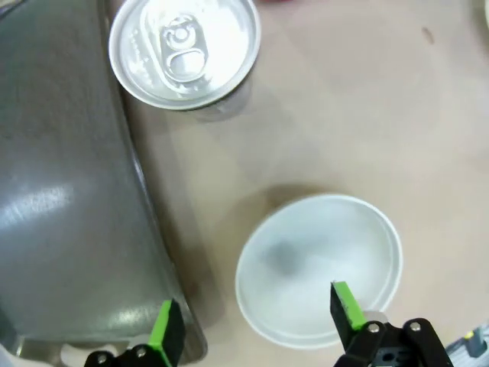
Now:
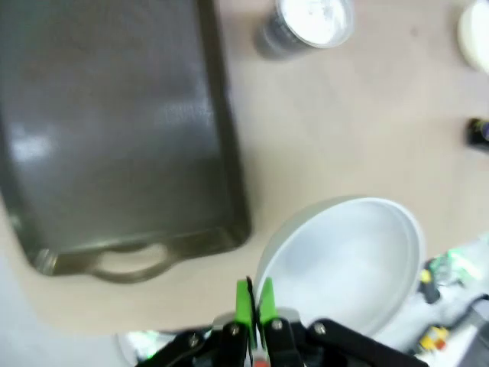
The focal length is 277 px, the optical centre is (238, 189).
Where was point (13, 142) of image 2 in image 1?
out of view
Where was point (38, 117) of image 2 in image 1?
out of view
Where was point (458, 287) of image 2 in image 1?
out of view
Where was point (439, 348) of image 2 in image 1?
out of view
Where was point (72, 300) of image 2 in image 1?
out of view
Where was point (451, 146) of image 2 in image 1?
out of view
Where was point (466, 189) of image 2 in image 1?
out of view
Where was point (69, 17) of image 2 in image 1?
out of view
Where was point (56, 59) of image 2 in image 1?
out of view
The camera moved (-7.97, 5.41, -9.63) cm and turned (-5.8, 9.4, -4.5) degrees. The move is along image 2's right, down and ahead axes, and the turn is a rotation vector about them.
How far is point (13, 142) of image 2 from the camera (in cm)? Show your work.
Match in image 1: out of view, so can't triangulate
Depth: about 21.5 cm
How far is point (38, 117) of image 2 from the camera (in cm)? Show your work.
Match in image 1: out of view, so can't triangulate
Depth: about 21.4 cm
